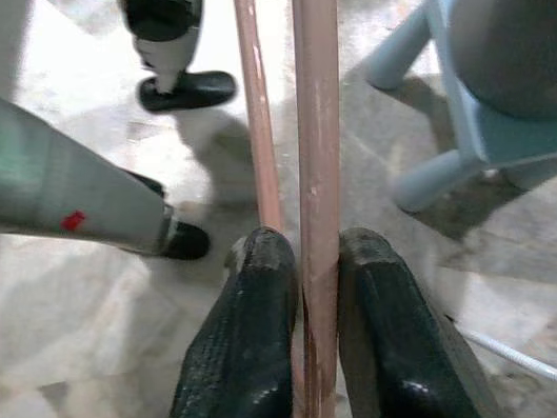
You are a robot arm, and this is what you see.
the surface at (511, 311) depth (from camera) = 85cm.
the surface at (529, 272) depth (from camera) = 86cm.
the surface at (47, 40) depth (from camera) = 85cm.
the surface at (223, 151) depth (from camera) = 82cm.
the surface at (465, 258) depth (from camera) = 85cm.
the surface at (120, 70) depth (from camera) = 84cm.
